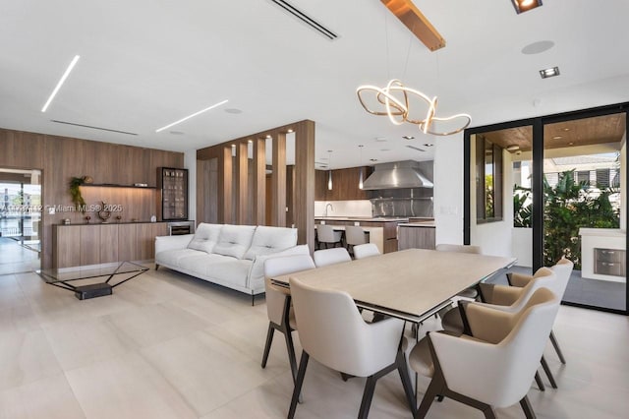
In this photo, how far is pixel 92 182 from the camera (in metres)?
6.68

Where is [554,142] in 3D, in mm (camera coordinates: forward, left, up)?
(4203, -3189, 894)

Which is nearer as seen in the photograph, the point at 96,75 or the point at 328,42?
the point at 328,42

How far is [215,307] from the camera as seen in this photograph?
12.5 feet

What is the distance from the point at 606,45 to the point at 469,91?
1.29 m

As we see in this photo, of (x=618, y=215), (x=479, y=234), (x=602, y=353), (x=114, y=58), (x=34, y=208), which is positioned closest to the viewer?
(x=602, y=353)

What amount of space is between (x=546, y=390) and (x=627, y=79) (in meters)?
3.55

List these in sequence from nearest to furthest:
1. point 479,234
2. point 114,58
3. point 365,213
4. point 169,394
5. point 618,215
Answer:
point 169,394 < point 114,58 < point 618,215 < point 479,234 < point 365,213

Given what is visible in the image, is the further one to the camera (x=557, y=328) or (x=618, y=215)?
(x=618, y=215)

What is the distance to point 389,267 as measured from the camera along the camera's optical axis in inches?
98.0

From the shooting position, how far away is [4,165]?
5.69 metres

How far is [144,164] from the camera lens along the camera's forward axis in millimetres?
7508

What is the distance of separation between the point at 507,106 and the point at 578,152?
42.4 inches

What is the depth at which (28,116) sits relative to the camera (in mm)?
4957

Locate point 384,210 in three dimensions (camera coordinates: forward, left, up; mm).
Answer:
(10211, -2266, -48)

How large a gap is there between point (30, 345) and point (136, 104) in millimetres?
3161

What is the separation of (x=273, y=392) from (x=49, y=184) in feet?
21.8

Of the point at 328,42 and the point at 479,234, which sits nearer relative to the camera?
the point at 328,42

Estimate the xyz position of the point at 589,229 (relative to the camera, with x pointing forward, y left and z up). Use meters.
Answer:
(4.20, -3.64, -0.27)

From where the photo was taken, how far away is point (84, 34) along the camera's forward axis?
2678 millimetres

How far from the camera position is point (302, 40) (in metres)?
2.74

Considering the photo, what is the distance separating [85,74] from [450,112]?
4.71 meters

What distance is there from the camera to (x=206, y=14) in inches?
94.3
